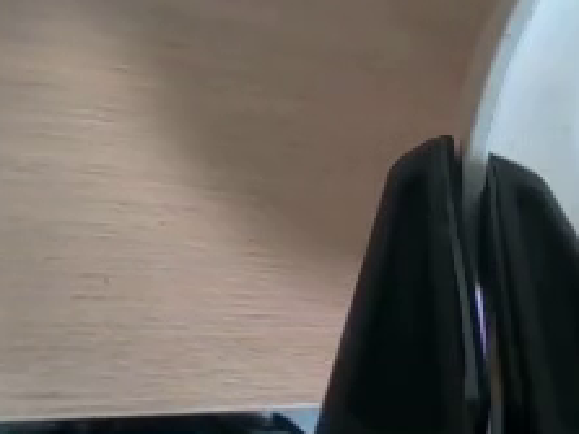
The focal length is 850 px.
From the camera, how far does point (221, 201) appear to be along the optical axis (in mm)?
155

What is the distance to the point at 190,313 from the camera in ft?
0.50

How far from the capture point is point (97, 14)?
0.479 ft

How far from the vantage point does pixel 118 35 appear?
14.8 cm

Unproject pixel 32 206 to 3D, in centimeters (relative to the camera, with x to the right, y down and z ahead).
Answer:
(-4.0, -0.2, 14.1)

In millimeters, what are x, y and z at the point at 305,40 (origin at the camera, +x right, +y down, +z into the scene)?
(4, -34, 164)

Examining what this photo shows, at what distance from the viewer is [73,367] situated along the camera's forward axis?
14.3 centimetres

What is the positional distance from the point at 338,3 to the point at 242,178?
41 mm

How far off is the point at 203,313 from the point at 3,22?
58 millimetres

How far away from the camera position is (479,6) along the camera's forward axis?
0.18 metres

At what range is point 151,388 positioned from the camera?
0.15 m

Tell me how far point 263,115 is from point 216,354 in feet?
0.15

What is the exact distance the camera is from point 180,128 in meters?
0.15

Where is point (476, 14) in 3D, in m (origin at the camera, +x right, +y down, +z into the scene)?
(0.042, -0.045, 0.183)

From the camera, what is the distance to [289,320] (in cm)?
16.1
